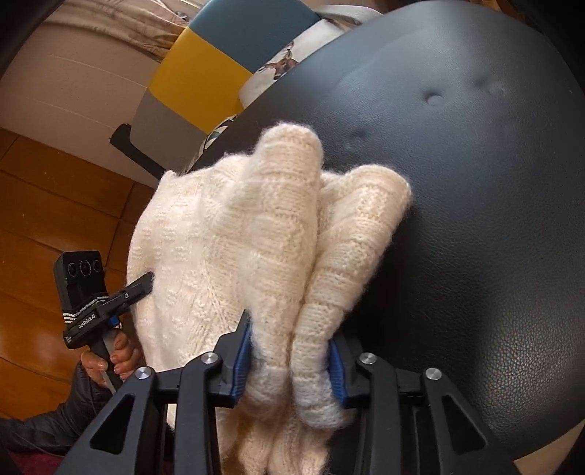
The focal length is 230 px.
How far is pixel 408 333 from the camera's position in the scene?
3.49 inches

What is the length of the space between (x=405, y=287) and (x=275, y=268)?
2.49 inches

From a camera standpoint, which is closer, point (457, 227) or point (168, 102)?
point (457, 227)

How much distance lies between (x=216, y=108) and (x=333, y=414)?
3.484ft

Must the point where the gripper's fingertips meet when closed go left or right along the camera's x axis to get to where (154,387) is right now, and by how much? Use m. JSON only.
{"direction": "left", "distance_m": 0.048}

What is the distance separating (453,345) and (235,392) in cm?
9.0

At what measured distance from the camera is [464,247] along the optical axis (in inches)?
3.13

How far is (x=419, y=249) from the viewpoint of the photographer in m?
0.10

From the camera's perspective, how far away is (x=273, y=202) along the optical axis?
9.2 centimetres

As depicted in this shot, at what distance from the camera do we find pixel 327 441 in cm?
9.2

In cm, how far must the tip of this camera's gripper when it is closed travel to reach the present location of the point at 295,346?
4.2

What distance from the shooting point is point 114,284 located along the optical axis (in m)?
1.06

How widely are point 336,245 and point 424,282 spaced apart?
4.8 centimetres

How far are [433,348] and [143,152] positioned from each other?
1.45 m

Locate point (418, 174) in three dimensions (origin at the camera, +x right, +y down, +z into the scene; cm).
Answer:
(7.4, -4.5, 10.6)

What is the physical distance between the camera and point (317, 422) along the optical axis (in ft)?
0.27

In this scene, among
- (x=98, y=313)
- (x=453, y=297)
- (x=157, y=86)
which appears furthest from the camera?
(x=157, y=86)

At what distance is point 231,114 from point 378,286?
3.279ft

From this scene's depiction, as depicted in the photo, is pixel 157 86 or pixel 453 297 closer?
pixel 453 297

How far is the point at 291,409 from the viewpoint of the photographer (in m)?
0.09

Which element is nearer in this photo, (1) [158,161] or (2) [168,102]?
(2) [168,102]

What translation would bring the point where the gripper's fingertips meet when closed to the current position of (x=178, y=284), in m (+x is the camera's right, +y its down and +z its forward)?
(-0.078, -0.015, 0.015)

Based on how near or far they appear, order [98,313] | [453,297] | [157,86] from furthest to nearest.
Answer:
1. [157,86]
2. [98,313]
3. [453,297]

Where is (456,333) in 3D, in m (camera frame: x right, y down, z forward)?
(0.073, 0.035, 0.072)

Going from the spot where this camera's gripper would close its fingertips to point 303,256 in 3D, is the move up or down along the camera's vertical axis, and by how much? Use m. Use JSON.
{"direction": "up", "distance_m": 0.035}

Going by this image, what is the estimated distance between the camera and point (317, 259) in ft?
0.31

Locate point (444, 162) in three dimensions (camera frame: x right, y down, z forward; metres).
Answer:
(0.087, -0.050, 0.094)
